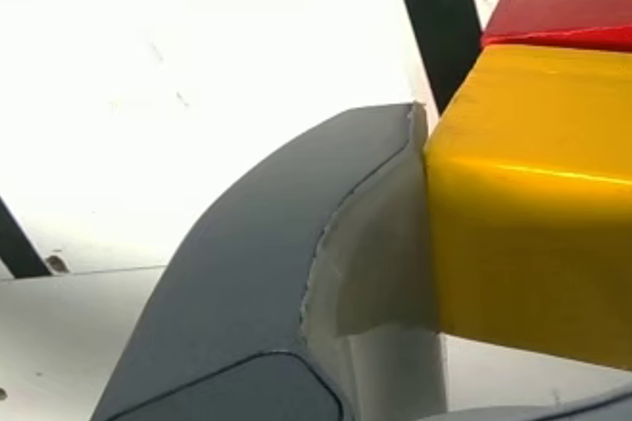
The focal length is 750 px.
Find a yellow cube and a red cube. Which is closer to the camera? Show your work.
Yellow cube: pixel (559, 150), depth ≈ 10.8 cm
Red cube: pixel (629, 6), depth ≈ 14.9 cm
Compare the depths: 10.8 < 14.9
Answer: yellow cube
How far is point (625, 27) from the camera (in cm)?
14.1
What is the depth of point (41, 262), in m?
0.283
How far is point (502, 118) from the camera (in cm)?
11.7
